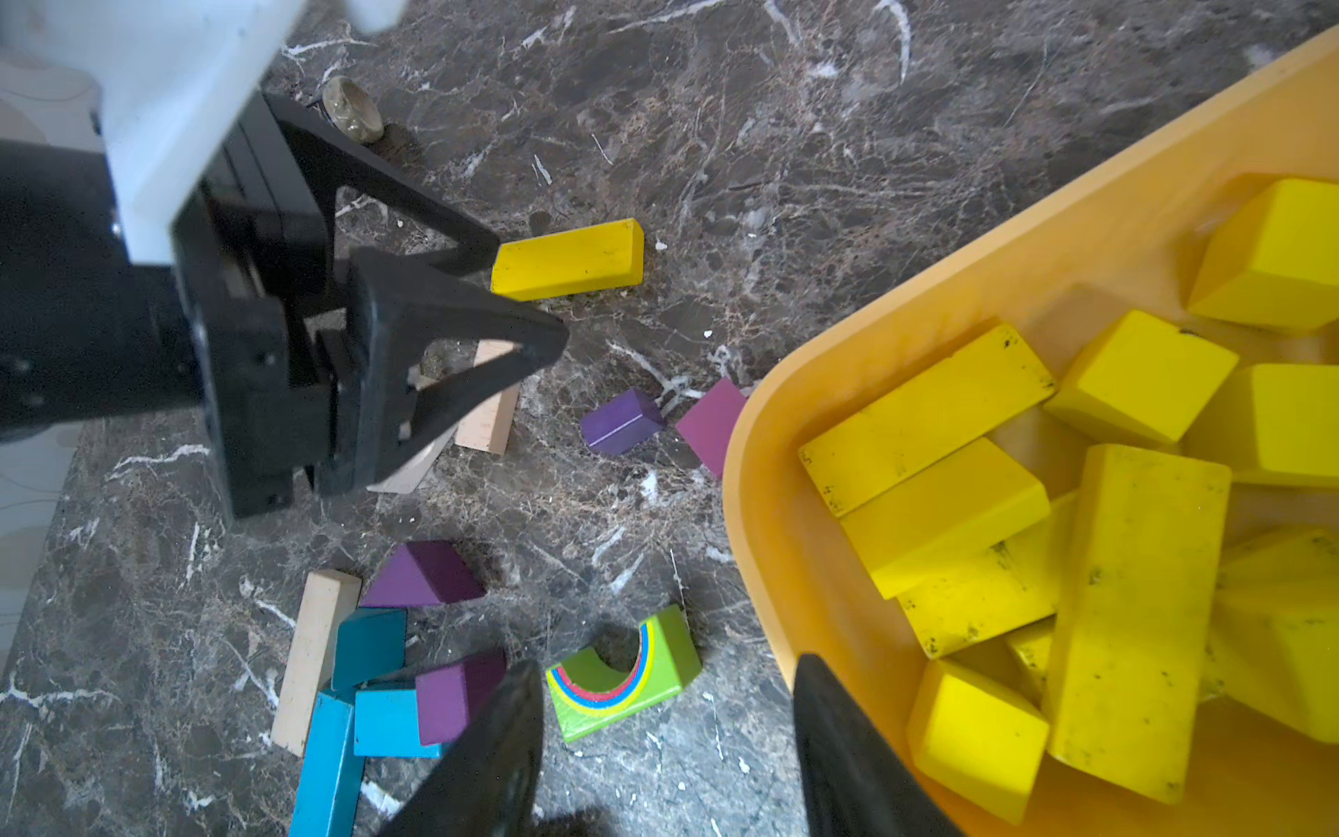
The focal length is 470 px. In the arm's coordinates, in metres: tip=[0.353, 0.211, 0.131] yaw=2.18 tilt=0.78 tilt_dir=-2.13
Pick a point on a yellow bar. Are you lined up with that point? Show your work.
Yellow bar: at (992, 379)
Where the gripper would land, going straight down: (766, 607)
Offset right in the image ≈ 0.090 m
Offset up in the image ≈ 0.081 m
Image right, in the arm's axes = (cos(yaw), sin(yaw)) = (cos(2.18), sin(2.18)) = (-0.572, 0.820)
Image up, in the arm's axes = (-sin(yaw), cos(yaw)) = (-0.820, -0.572)
Move = offset right · image right + offset up · image up = 0.090 · (-0.572, 0.820) + 0.081 · (-0.820, -0.572) = (-0.118, 0.027) m
New position = tip + move = (0.353, 0.211) + (-0.118, 0.027) = (0.235, 0.238) m
Distance to move = √((-0.118)² + 0.027²) = 0.121 m
Lined up (within 0.02 m)? 0.121 ≥ 0.02, so no
